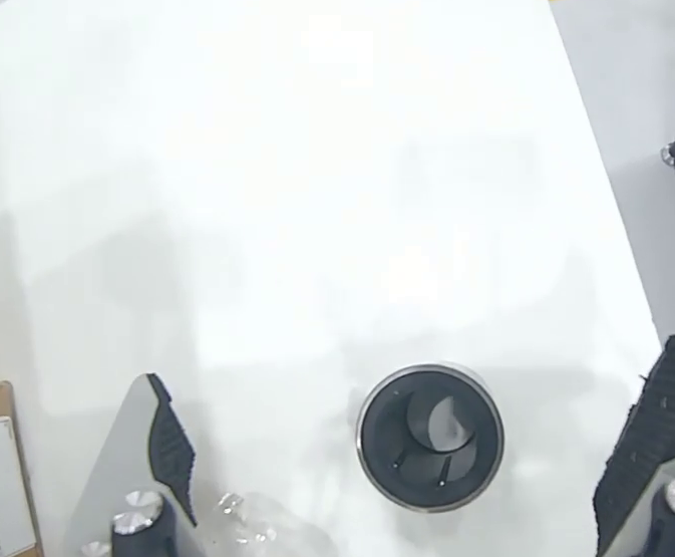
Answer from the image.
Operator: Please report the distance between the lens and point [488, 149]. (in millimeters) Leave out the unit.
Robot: 232
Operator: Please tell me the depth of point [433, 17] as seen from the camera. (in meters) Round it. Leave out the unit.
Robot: 0.25
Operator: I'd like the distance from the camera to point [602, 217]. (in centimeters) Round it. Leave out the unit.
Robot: 21
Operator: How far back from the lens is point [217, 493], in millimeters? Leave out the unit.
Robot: 248
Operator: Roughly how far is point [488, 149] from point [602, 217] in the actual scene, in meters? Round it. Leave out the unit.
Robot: 0.06
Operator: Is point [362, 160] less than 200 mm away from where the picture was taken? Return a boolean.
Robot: false
